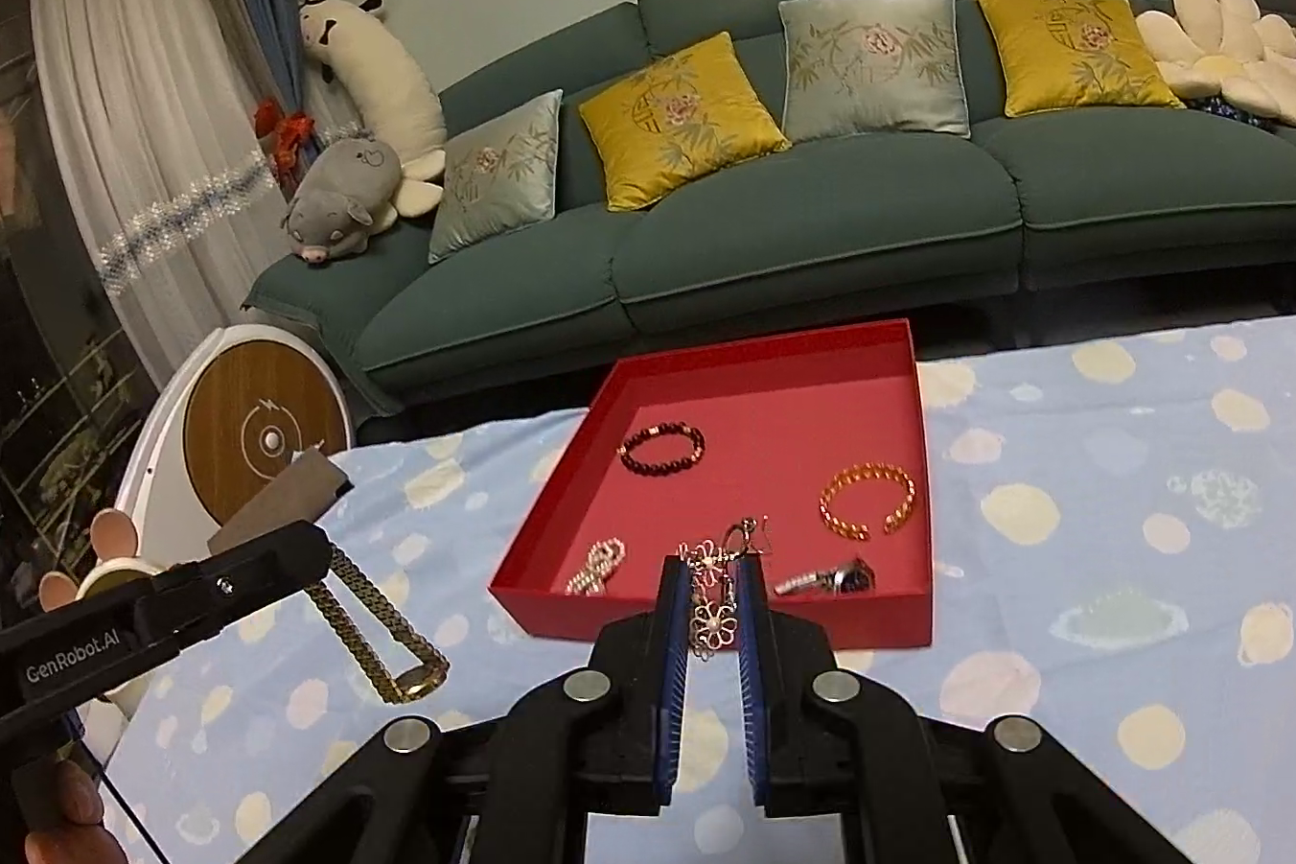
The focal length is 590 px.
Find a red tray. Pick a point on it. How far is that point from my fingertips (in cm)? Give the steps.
Where the fingertips would meet: at (715, 581), depth ≈ 12.9 cm
Red tray: at (798, 408), depth ≈ 44.9 cm
Ahead = object depth − fingertip depth = 44.9 − 12.9 = 32.0 cm
Right of the fingertips ≈ 6.5 cm
Down from the fingertips ≈ -4.4 cm
Distance = √(ahead² + right² + down²) = √(32.0² + 6.5² + (-4.4)²) = 32.9 cm
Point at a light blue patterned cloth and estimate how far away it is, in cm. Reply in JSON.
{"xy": [1208, 547], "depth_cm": 23.0}
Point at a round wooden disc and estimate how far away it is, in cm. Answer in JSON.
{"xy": [260, 404], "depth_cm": 100.3}
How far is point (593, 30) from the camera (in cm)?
136.8
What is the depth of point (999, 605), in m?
0.261
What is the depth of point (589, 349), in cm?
114.4
